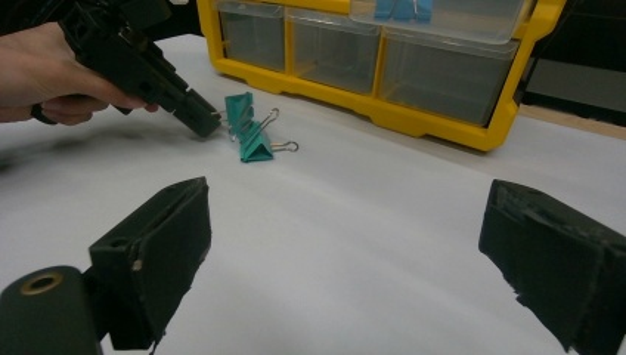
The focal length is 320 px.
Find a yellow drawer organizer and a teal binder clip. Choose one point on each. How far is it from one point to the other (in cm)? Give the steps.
Yellow drawer organizer: at (405, 82), depth ≈ 33.1 cm
Teal binder clip: at (257, 150), depth ≈ 30.7 cm
Offset in the image plane ≈ 16.5 cm
Depth offset = 33.1 − 30.7 = 2.4 cm
Straight-line distance = √(offset in the image plane² + depth offset²) = √(16.5² + 2.4²) = 16.7 cm
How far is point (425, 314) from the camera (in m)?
0.18
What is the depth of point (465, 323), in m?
0.18
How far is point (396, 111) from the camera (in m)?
0.34
